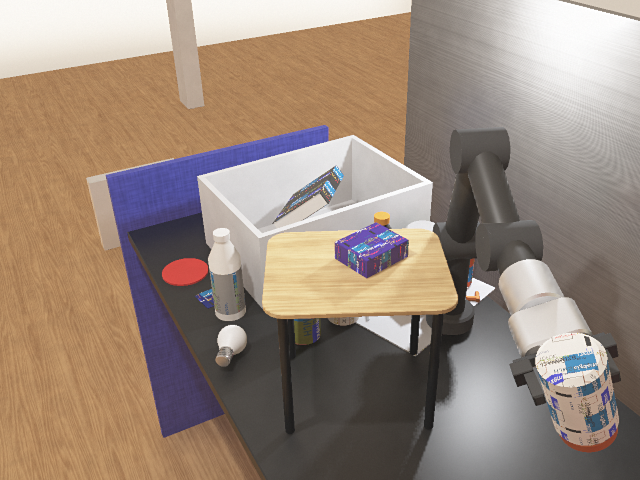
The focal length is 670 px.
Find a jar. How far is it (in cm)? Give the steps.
Pixel: (579, 391)
Opposite edges: (546, 399), (612, 386)
Span in the image = √((612 − 546)² + (399 − 386)²) = 67 px
True span ≈ 6.7 cm
Distance from the camera = focal length × true span ÷ span in the image = 670 × 6.7 ÷ 67 = 67.0 cm
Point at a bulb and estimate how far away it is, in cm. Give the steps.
Pixel: (230, 344)
Opposite edges: (216, 356), (242, 329)
Span in the image = √((242 − 216)² + (356 − 329)²) = 37 px
True span ≈ 6.7 cm
Distance from the camera = focal length × true span ÷ span in the image = 670 × 6.7 ÷ 37 = 121.3 cm
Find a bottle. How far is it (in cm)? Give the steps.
Pixel: (226, 277)
Opposite edges: (210, 276), (241, 272)
Span in the image = √((241 − 210)² + (276 − 272)²) = 31 px
True span ≈ 5.9 cm
Distance from the camera = focal length × true span ÷ span in the image = 670 × 5.9 ÷ 31 = 127.5 cm
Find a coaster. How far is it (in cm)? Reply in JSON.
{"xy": [185, 272], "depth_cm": 141.5}
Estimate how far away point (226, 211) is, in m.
1.327
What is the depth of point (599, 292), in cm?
136.5
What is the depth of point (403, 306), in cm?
90.2
